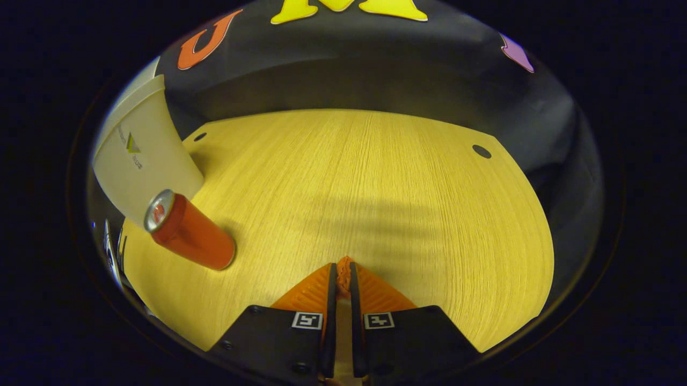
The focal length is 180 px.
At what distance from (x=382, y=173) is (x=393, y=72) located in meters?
0.30

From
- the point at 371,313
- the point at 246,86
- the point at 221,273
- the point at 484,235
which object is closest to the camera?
the point at 371,313

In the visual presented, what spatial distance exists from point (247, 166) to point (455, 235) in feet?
1.17

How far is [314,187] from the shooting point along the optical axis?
0.791 ft

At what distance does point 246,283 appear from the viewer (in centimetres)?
14.9

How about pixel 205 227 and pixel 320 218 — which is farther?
pixel 320 218

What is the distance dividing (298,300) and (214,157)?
1.274ft

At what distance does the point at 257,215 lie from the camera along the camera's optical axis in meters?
0.21

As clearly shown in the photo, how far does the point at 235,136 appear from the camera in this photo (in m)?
0.35

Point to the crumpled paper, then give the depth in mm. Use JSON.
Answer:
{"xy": [343, 266], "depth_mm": 137}

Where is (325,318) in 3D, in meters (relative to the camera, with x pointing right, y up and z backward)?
(-0.009, -0.067, -0.063)

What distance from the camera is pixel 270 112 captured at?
1.444ft

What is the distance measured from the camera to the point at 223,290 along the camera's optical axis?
13.7cm

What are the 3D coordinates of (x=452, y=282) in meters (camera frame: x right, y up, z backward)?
(0.128, -0.113, -0.148)

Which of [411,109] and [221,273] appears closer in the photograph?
[221,273]

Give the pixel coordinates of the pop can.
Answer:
(191,233)

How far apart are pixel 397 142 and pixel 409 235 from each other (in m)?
0.22

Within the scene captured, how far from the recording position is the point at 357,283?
0.10m

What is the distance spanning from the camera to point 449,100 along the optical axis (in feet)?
1.07
